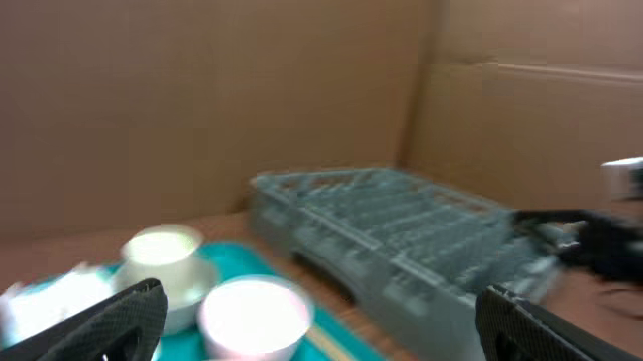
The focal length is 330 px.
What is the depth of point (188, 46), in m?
0.549
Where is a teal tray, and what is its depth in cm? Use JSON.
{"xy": [237, 261], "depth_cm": 53.2}
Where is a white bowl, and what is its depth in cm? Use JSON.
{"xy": [255, 316], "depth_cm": 39.7}
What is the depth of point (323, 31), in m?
0.729
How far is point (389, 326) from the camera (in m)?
0.434
